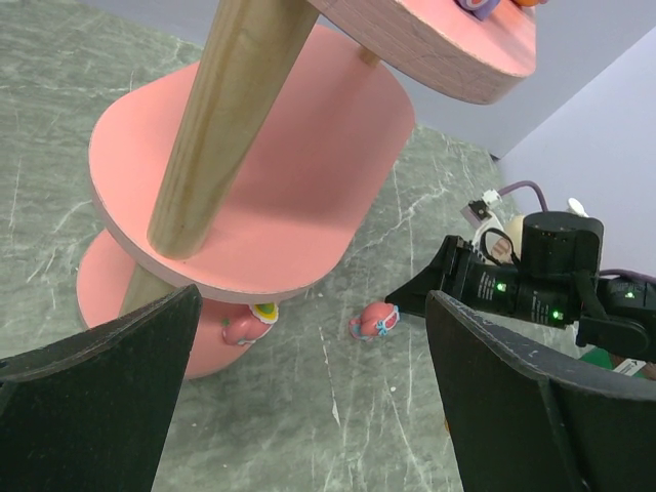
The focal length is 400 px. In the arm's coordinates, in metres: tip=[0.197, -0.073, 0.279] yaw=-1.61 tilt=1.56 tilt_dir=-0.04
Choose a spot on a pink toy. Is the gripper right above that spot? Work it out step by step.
Pink toy: at (379, 317)
Spot straight below the gripper: (160, 444)
Gap right in the picture ≈ 0.194 m
Gap up in the picture ≈ 0.150 m
Picture right, in the arm's axes = (cos(yaw), sin(yaw)) = (cos(-1.61), sin(-1.61)) = (-0.039, -0.999)
Picture up, in the arm's axes = (-sin(yaw), cos(yaw)) = (0.999, -0.039)
Move = gap right · picture right + gap up · picture up = 0.194 · (-0.039, -0.999) + 0.150 · (0.999, -0.039) = (0.142, -0.200) m
Target = tip + move = (0.197, -0.073) + (0.142, -0.200) = (0.339, -0.273) m
Length of the move = √(0.142² + (-0.200)²) = 0.245 m
Lined up (within 0.02 m)? 0.245 ≥ 0.02, so no
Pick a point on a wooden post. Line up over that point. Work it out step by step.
Wooden post: at (258, 36)
Spot straight below the gripper: (160, 444)
Gap right in the picture ≈ -0.049 m (measured parallel to the ground, though from here the point appears right of the landing spot)
Gap up in the picture ≈ 0.049 m
Picture right, in the arm's axes = (cos(yaw), sin(yaw)) = (cos(-1.61), sin(-1.61)) = (-0.039, -0.999)
Picture up, in the arm's axes = (-sin(yaw), cos(yaw)) = (0.999, -0.039)
Move = gap right · picture right + gap up · picture up = -0.049 · (-0.039, -0.999) + 0.049 · (0.999, -0.039) = (0.051, 0.047) m
Target = tip + move = (0.197, -0.073) + (0.051, 0.047) = (0.248, -0.026) m
Length of the move = √(0.051² + 0.047²) = 0.069 m
Lined up before the move (within 0.02 m)? 0.069 ≥ 0.02, so no
